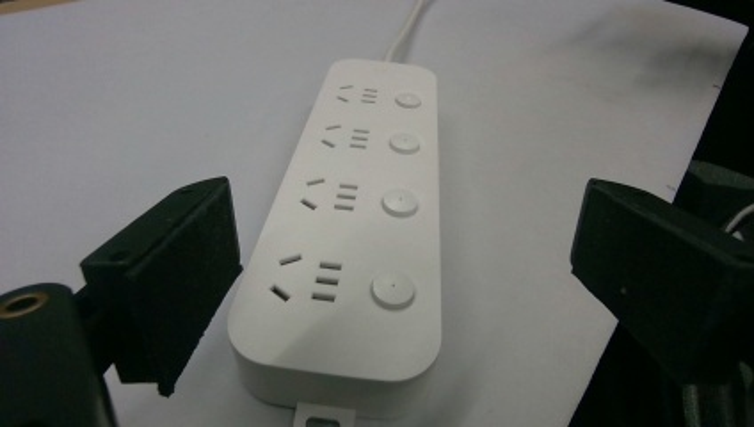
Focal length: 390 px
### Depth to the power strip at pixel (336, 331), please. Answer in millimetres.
121mm

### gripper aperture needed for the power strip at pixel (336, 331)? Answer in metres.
0.068m

